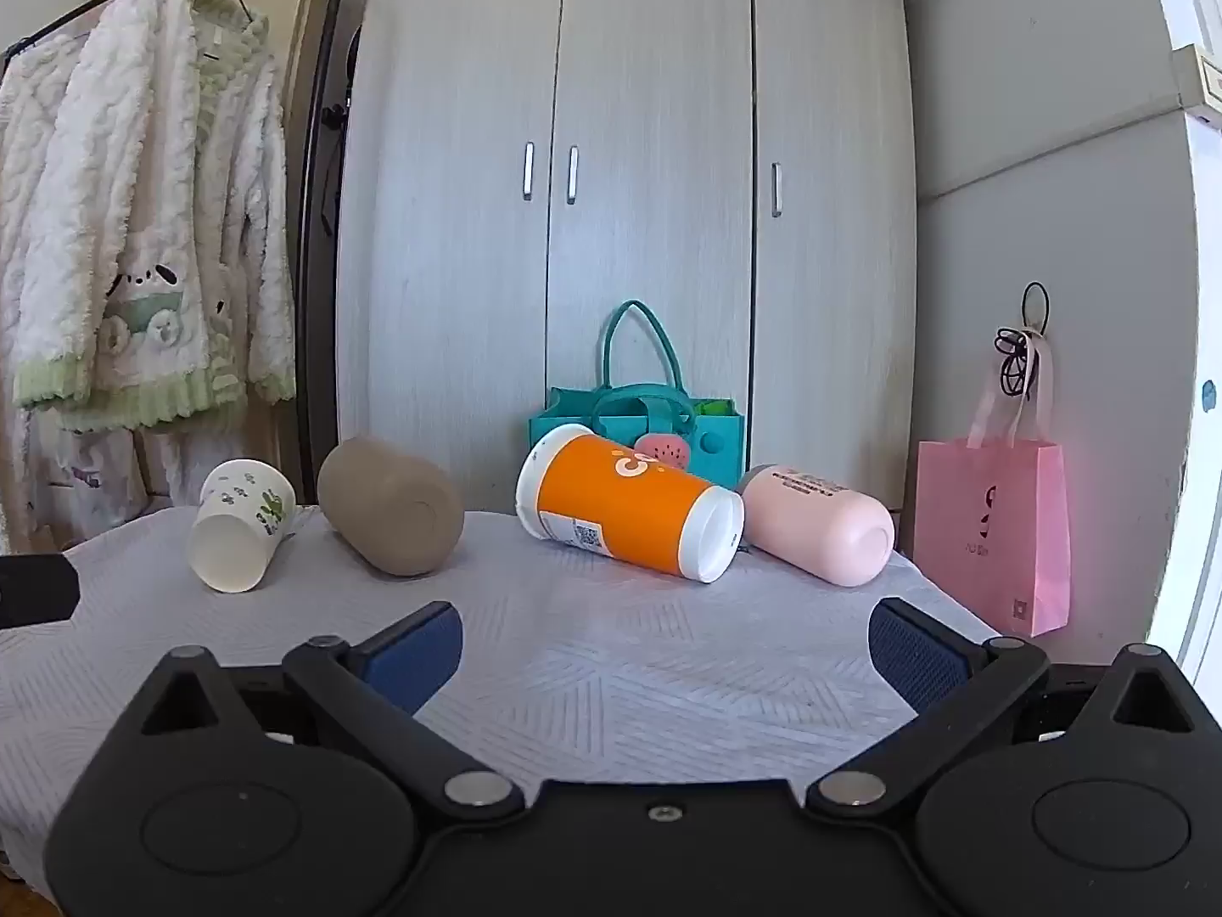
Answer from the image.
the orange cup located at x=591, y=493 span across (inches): 2.6
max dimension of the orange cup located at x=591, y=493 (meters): 0.149
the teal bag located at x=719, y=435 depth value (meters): 0.848
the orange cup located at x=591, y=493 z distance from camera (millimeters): 392
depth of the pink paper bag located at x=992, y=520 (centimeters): 81.8
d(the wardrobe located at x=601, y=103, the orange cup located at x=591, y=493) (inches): 31.9
